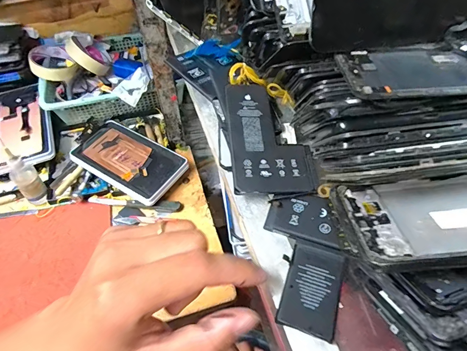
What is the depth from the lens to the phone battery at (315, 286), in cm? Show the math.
Edges: (326, 249), (303, 332)
Real span across the view ~ 5.3 cm
Span in the image = sqrt((326 - 303)**2 + (332 - 249)**2) = 86 px
Focal length ~ 330 px
Distance from the camera = focal length * real span / span in the image = 330 * 5.3 / 86 = 20.3 cm
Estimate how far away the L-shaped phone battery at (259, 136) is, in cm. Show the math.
Edges: (257, 85), (257, 193)
Real span across the view ~ 8.8 cm
Span in the image = 193 - 85 = 108 px
Distance from the camera = focal length * real span / span in the image = 330 * 8.8 / 108 = 26.9 cm
